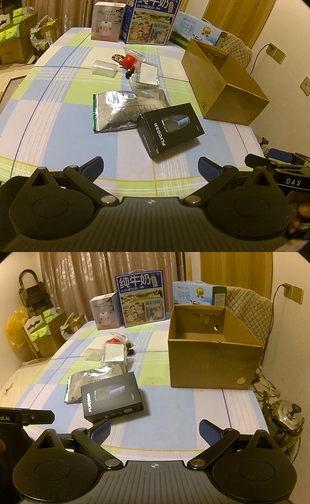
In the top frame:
What's the distance from my viewpoint to the bagged white pack near [148, 75]? Reply in plain English.
Answer:
The camera depth at the bagged white pack near [148, 75] is 14.7 inches.
The black FLYCO box near [171, 128] and the white humidifier box near [107, 21]: which of them is farther from the lens? Reply in plain English.
Answer:
Given the black FLYCO box near [171, 128] and the white humidifier box near [107, 21], the farther one from the lens is the white humidifier box.
What's the actual width across the black FLYCO box near [171, 128]? Reply in plain English.
Answer:
In reality, the black FLYCO box near [171, 128] is 3.0 inches wide.
Q: distance between the bagged white pack near [148, 75] and the black FLYCO box near [171, 128]? Reply in plain English.
Answer:
Going straight from the bagged white pack near [148, 75] to the black FLYCO box near [171, 128] covers 6.9 inches.
